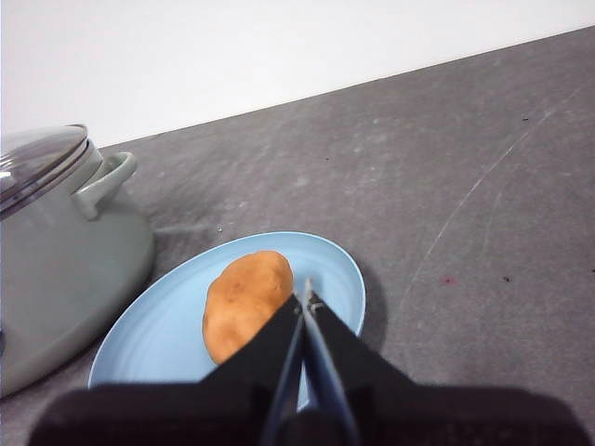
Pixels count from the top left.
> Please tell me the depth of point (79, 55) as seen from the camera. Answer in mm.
The depth is 838 millimetres.
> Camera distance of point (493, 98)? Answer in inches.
The camera is 20.5 inches from point (493, 98).
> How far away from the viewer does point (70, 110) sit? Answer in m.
Somewhere near 0.922 metres.
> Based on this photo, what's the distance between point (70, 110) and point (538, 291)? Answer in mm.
Estimated: 975 millimetres.
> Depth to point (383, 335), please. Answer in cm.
About 27.4 centimetres.
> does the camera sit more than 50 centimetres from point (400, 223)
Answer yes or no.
No
